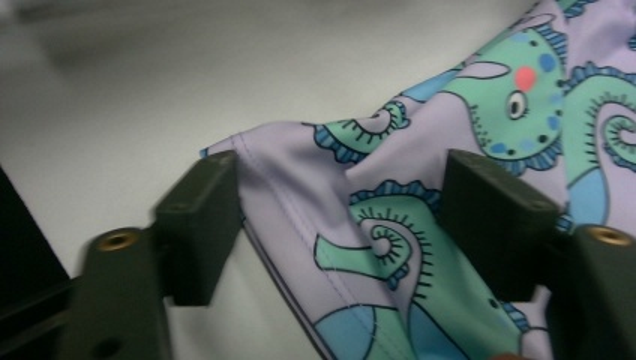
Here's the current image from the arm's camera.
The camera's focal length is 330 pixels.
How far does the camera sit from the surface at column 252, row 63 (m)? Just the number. 0.136
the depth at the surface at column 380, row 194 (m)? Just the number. 0.095
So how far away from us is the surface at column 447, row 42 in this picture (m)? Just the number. 0.147
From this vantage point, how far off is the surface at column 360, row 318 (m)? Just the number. 0.083
